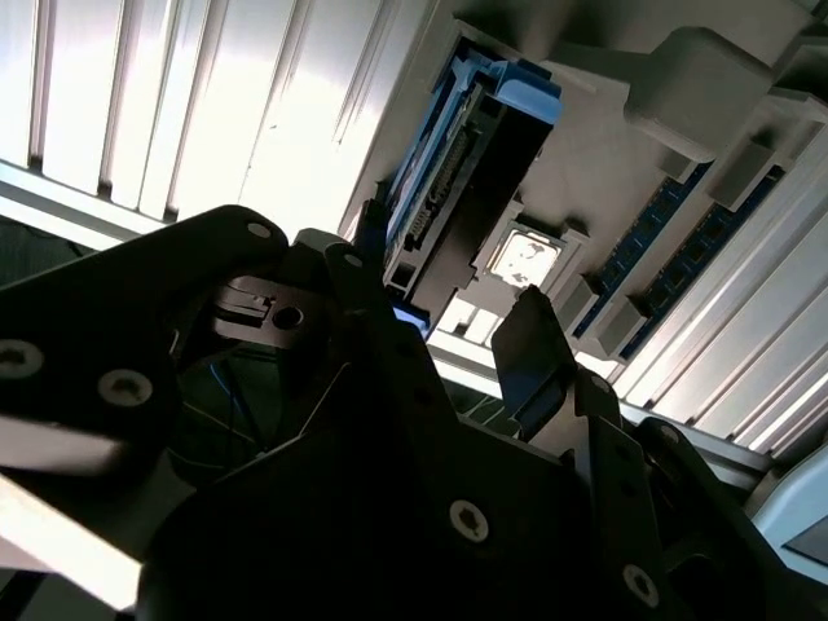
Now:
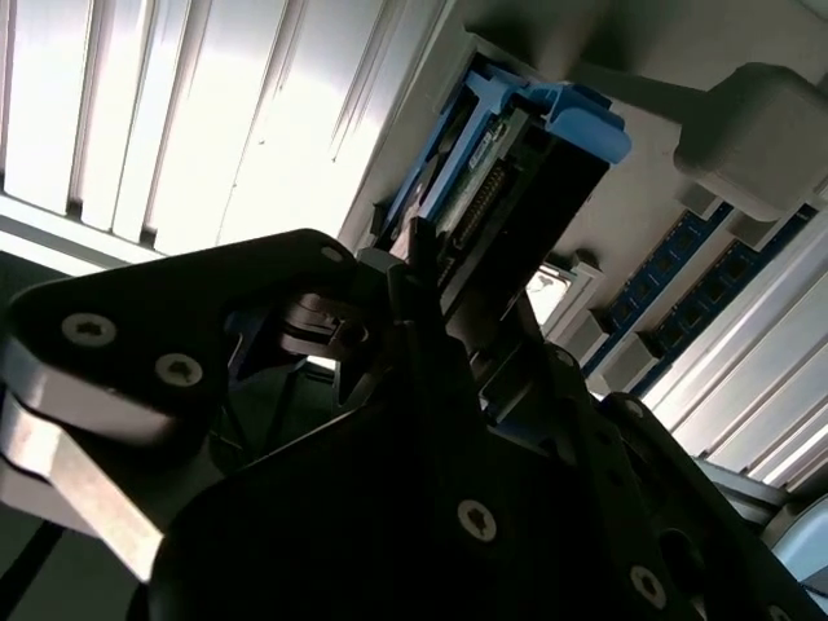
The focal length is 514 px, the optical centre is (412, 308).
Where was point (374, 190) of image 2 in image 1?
[376, 169]
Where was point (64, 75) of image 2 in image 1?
[96, 71]
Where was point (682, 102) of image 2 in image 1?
[631, 64]
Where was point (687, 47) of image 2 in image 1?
[659, 24]
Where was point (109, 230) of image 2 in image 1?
[136, 209]
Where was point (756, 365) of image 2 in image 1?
[743, 326]
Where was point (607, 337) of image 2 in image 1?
[597, 298]
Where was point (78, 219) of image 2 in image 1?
[108, 199]
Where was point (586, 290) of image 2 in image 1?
[576, 255]
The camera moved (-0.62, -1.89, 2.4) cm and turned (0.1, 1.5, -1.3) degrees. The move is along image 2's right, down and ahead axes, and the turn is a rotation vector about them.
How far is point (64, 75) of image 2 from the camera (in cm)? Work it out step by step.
In image 1: (96, 71)
Lens distortion: small
Without the rotation = (96, 71) rotated by (-0.1, -1.5, 1.3) degrees = (83, 61)
Shift in x = 83 - 64 = 19 px
Pixels from centre = 83 - 412 = -329 px
Depth = (focal length × move right - pixels from centre × move ahead) / shift = (514 × (-0.62) - (-329) × 2.4) / 19 = (-318.68 - (-789.6)) / 19 = 470.92 / 19 = 24.8 cm
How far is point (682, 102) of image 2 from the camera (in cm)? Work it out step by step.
In image 1: (631, 64)
Lens distortion: small
Without the rotation = (631, 64) rotated by (-0.1, -1.5, 1.3) degrees = (620, 73)
Shift in x = 620 - 682 = -62 px
Pixels from centre = 620 - 412 = 208 px
Depth = (focal length × move right - pixels from centre × move ahead) / shift = (514 × (-0.62) - 208 × 2.4) / (-62) = (-318.68 - 499.2) / (-62) = -817.88 / (-62) = 13.2 cm
